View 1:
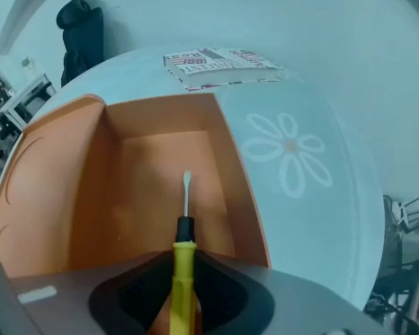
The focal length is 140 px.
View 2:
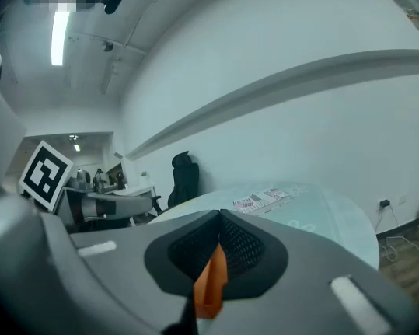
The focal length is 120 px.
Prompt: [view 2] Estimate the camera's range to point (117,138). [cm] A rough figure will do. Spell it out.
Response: two hundred forty-one centimetres

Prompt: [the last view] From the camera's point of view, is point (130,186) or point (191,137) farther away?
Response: point (130,186)

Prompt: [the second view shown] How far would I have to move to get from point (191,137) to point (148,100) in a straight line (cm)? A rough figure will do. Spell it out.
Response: ninety-seven centimetres

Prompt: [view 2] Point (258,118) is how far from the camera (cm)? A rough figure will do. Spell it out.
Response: eighty-two centimetres

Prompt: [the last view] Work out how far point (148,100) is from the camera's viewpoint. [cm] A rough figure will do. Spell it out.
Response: one hundred forty-seven centimetres

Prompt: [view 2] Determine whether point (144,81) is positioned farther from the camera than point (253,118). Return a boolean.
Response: true

